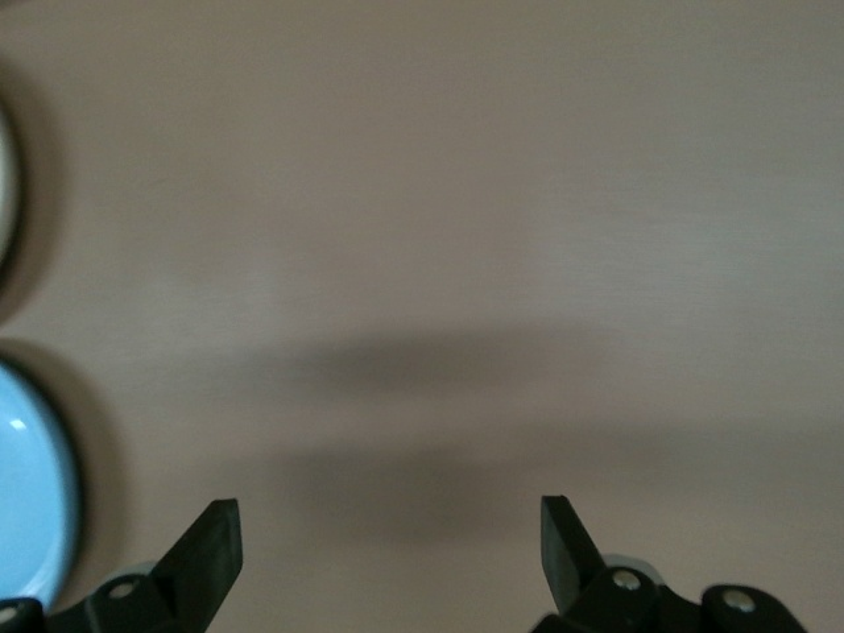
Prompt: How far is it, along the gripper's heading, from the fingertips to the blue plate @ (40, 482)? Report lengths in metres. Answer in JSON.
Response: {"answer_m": 0.125}

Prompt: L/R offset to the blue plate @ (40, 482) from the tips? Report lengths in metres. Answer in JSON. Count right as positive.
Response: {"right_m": -0.210}

